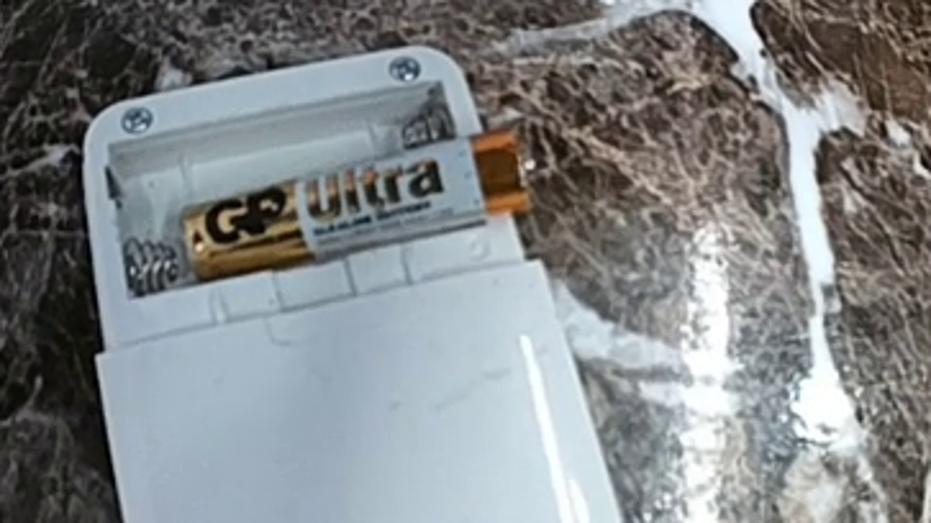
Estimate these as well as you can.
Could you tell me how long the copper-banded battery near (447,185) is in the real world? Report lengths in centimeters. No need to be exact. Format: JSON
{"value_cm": 4}
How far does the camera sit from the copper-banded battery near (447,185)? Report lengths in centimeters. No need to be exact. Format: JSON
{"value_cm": 11}
